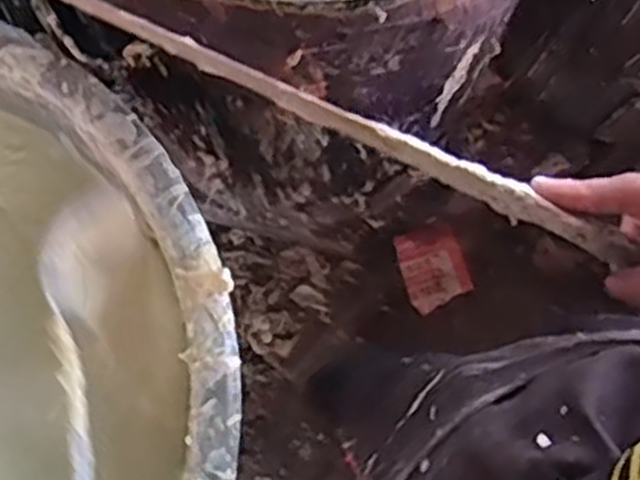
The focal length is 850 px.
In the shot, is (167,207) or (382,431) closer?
(382,431)

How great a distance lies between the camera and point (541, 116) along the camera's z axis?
1.16 meters

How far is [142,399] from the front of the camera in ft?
2.10

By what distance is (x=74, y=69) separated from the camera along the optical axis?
599 millimetres

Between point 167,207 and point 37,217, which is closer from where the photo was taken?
point 167,207

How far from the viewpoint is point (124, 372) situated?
634mm

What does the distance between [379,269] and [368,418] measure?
0.83 m

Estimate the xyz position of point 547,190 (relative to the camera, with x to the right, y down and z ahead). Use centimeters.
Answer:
(10.6, -2.3, 39.6)

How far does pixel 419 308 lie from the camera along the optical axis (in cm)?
133.1

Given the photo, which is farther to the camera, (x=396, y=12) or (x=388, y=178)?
(x=388, y=178)

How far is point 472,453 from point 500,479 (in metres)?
0.02

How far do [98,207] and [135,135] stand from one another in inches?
2.63

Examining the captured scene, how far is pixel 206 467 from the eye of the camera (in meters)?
0.53

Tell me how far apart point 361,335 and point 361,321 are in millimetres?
22

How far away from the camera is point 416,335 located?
1.30m

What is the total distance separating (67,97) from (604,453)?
436 mm

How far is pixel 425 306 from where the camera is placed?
132.9 cm

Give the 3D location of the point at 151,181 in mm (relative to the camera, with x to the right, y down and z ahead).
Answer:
(-115, -40, 578)

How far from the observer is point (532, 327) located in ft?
3.82

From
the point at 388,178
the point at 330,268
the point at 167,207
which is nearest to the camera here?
the point at 167,207

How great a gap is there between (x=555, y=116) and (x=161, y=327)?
0.70 m

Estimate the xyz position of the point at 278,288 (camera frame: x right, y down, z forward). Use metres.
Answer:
(-0.055, 0.064, 1.135)

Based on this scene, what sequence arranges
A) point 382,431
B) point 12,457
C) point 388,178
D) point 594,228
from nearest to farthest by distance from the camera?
point 594,228 → point 382,431 → point 12,457 → point 388,178
